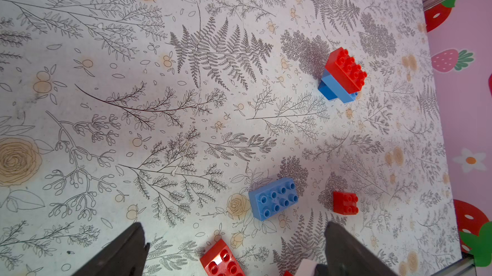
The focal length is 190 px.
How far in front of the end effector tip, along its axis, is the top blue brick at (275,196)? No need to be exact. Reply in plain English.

Measured along the approach axis, the fingertips are short of the top blue brick at (275,196) by 11 centimeters.

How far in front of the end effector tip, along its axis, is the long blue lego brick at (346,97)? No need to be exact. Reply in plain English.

Measured along the approach axis, the fingertips are short of the long blue lego brick at (346,97) by 24 centimeters.

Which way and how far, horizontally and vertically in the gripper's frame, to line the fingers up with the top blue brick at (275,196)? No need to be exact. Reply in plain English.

The alignment correction needed for the top blue brick at (275,196) in the gripper's frame is 5 centimeters right and 10 centimeters down.

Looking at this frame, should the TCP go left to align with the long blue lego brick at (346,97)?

No.

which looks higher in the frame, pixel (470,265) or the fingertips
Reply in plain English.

In the frame, the fingertips appear higher than pixel (470,265).

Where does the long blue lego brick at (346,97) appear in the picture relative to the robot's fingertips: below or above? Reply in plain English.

The long blue lego brick at (346,97) appears above the robot's fingertips in the picture.

